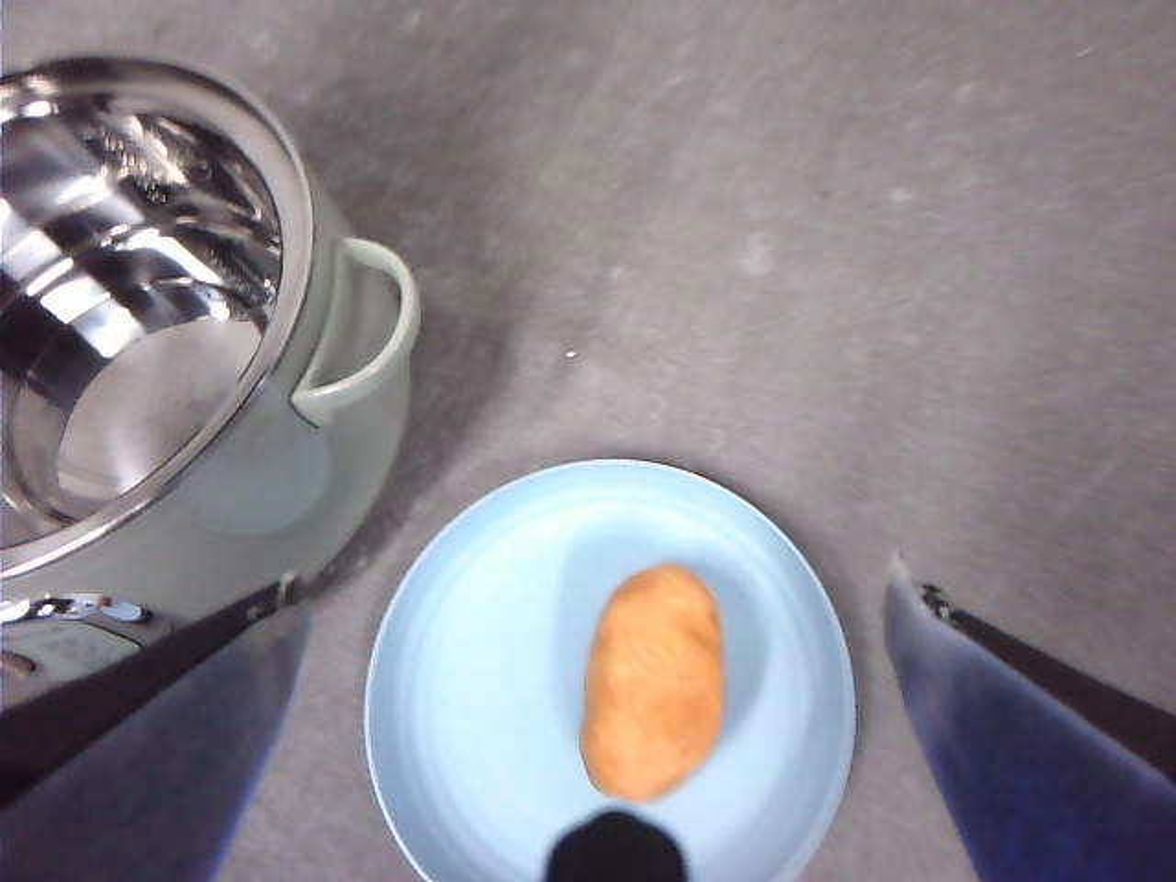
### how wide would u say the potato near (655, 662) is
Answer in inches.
Approximately 2.0 inches.

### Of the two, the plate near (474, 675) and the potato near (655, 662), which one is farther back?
The plate.

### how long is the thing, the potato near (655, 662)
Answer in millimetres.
Approximately 87 millimetres.

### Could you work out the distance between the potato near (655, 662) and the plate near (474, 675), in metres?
Approximately 0.094 metres.

